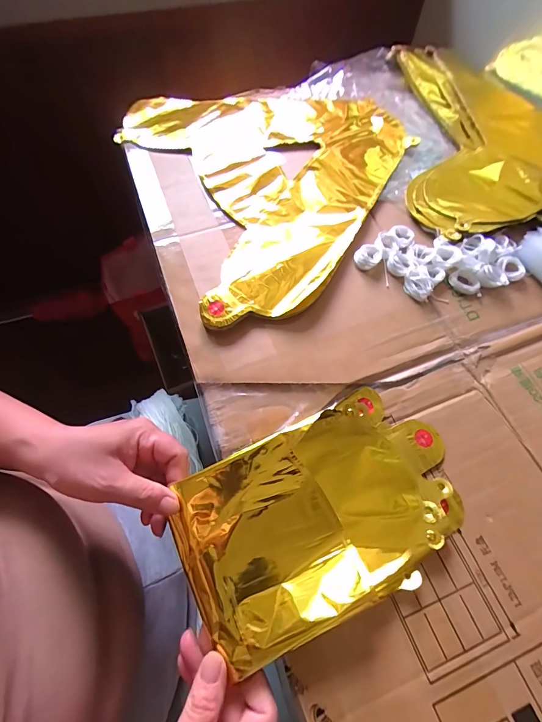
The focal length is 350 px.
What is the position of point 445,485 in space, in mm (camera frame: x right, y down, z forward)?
(141, 100, 282)

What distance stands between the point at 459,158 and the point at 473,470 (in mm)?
411

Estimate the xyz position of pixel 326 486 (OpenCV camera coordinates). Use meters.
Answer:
(0.044, 0.101, 0.283)

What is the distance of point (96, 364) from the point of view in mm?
1321

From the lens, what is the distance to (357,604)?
0.775 ft

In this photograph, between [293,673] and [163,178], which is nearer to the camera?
[293,673]

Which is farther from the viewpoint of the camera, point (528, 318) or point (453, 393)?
point (528, 318)

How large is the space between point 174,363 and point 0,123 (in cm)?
63.9

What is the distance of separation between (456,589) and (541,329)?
10.56 inches

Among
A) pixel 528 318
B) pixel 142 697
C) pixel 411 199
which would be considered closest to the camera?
pixel 142 697

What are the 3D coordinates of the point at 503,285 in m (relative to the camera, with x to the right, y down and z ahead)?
(0.250, -0.082, 0.378)

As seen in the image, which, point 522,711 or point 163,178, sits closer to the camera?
point 522,711

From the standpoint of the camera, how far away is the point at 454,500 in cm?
28.0

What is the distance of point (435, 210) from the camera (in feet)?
1.383

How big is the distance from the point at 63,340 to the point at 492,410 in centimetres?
136.3

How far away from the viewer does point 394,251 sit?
386 millimetres

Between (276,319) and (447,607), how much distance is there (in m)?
0.269

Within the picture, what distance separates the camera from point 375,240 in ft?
1.292

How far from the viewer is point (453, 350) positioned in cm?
34.6

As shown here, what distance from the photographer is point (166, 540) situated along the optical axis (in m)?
0.378

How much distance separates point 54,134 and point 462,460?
2.842ft

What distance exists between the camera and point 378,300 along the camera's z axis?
14.62 inches

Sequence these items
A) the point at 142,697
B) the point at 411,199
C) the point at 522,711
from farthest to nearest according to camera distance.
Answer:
the point at 411,199
the point at 142,697
the point at 522,711
